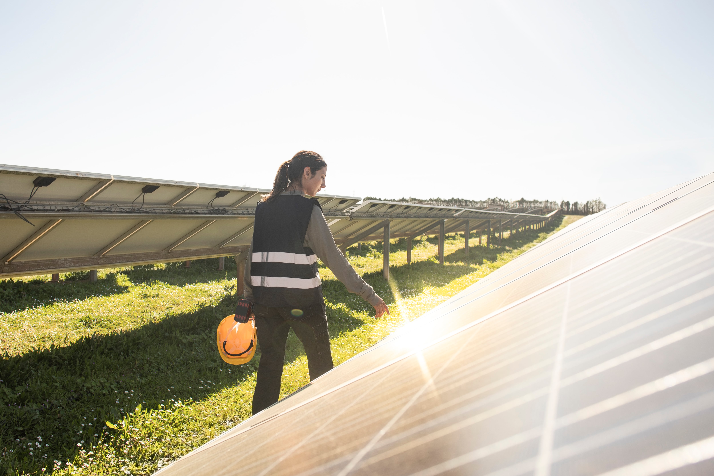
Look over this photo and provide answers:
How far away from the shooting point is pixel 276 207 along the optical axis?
8.41ft

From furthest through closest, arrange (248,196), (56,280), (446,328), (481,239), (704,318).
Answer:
1. (481,239)
2. (56,280)
3. (248,196)
4. (446,328)
5. (704,318)

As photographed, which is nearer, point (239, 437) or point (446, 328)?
point (239, 437)

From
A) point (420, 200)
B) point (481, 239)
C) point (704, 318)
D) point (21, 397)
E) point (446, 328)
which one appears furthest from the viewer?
point (420, 200)

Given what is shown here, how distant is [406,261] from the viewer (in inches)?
656

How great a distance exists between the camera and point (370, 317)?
7.47 meters

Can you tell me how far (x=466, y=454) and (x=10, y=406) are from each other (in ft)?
15.6

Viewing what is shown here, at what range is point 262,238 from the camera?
8.44 ft

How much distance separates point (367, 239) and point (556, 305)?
38.9ft

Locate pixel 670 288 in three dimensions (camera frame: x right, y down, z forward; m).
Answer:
(0.81, 0.13, 0.93)

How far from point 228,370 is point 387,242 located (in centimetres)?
742

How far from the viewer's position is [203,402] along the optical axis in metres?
4.02

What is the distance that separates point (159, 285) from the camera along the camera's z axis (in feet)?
31.8

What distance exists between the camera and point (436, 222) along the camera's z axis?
15953 millimetres

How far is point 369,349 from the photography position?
301cm

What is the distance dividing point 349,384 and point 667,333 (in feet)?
3.94

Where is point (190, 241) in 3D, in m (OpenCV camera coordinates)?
(-3.55, 0.08, 7.71)

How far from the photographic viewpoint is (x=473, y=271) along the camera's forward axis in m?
13.6

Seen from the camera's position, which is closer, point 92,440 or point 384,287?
point 92,440

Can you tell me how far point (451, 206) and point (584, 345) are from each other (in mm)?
15485

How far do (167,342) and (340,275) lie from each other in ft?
13.8

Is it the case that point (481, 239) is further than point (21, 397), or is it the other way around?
point (481, 239)

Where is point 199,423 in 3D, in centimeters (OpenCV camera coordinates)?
(-157, 185, 362)
